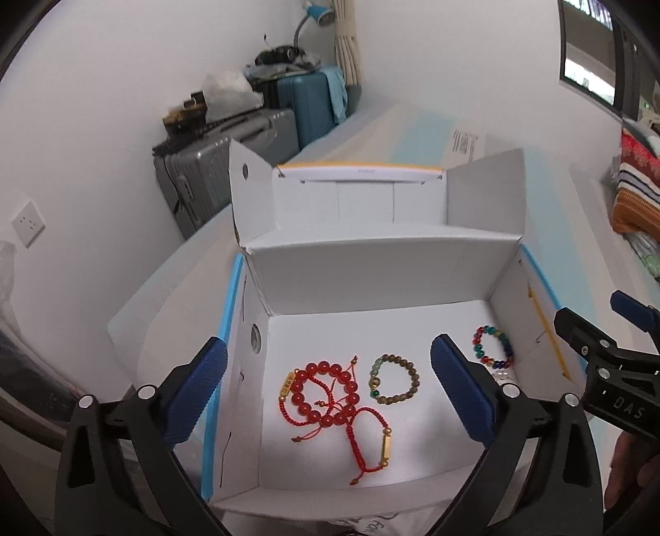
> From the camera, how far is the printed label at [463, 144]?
approx. 77.1 centimeters
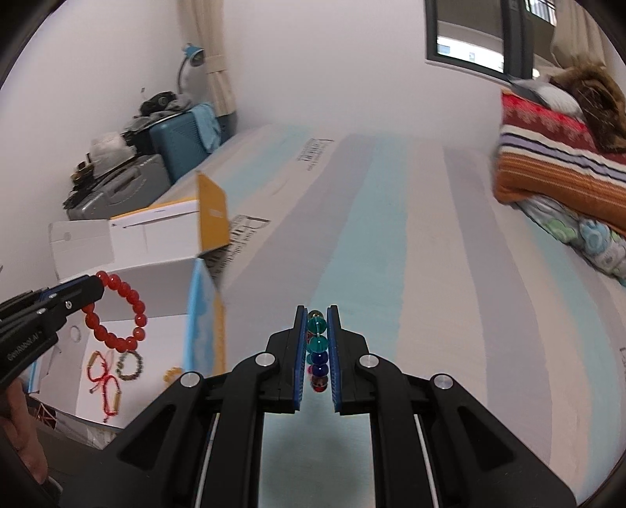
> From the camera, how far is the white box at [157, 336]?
approx. 32.4 centimeters
